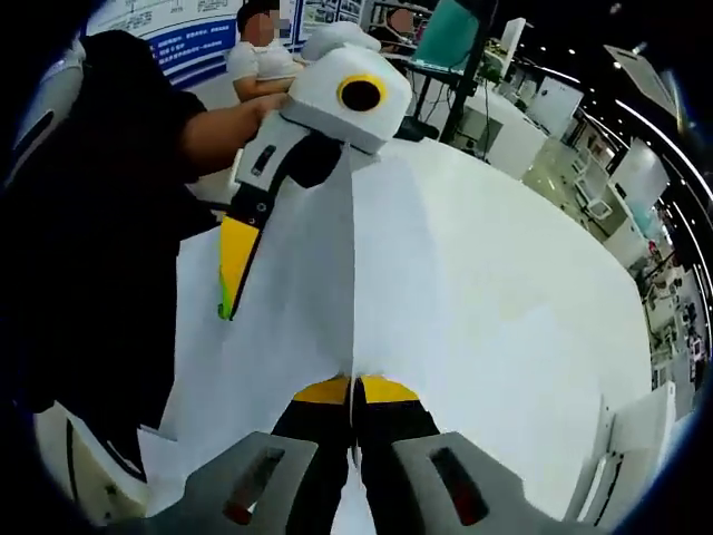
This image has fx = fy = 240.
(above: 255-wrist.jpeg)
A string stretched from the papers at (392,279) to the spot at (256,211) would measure 0.147 m.
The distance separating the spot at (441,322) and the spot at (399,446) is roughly 0.174 m.
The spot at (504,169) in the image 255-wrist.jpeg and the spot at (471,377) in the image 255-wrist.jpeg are 2.004 m apart.
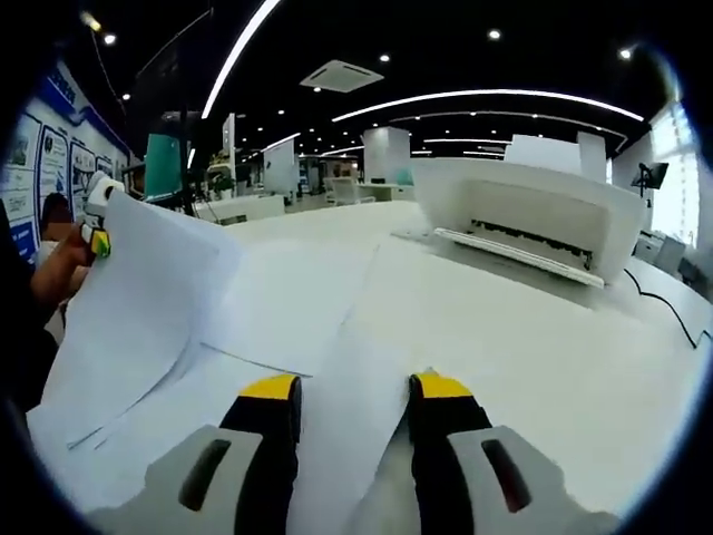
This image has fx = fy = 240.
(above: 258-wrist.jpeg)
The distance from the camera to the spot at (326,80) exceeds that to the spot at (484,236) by 2.237 m.
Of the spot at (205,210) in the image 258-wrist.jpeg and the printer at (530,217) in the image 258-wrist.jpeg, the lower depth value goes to the printer at (530,217) in the image 258-wrist.jpeg.
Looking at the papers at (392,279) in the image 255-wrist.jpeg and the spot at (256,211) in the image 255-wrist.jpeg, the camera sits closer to the spot at (256,211) in the image 255-wrist.jpeg.
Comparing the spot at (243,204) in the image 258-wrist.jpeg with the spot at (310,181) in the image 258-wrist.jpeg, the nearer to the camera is the spot at (243,204) in the image 258-wrist.jpeg.
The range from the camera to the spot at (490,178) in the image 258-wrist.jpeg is 0.286 m.
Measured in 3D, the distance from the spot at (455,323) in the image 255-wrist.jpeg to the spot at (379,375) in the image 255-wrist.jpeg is 0.092 m.
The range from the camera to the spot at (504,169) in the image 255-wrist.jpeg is 1.538 m.
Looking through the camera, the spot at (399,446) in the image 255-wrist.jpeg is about 0.052 m away.
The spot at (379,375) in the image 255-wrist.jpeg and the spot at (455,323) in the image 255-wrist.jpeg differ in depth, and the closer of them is the spot at (379,375) in the image 255-wrist.jpeg.
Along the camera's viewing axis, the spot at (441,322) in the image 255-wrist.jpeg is 0.210 m out.
